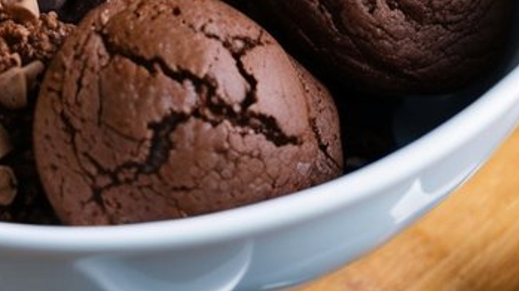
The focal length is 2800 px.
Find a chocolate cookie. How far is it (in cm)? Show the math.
Pixel: (176, 113)
Edges: (37, 113), (335, 113)
Apparent size = 335 - 37 = 298 px
Actual size ~ 6.5 cm
Depth = focal length * actual size / apparent size = 2800 * 6.5 / 298 = 61.1 cm
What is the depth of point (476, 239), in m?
0.665
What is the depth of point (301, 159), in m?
0.614
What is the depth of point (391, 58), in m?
0.641
